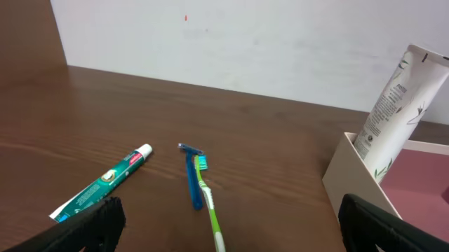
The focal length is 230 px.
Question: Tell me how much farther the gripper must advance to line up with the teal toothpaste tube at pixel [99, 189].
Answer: 14.8 cm

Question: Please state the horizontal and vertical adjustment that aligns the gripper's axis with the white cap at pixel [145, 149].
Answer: 12.2 cm to the left and 11.2 cm down

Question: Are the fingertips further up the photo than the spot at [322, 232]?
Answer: yes

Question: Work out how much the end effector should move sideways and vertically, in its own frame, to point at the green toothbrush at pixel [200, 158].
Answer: 4.0 cm to the left and 13.0 cm down

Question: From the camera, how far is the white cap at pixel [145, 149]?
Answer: 34.7 cm

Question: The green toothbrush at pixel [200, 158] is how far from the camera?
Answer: 35.7 cm

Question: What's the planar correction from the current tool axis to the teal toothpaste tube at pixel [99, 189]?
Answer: 15.8 cm to the left and 12.3 cm down

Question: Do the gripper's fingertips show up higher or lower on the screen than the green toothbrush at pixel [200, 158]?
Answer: lower

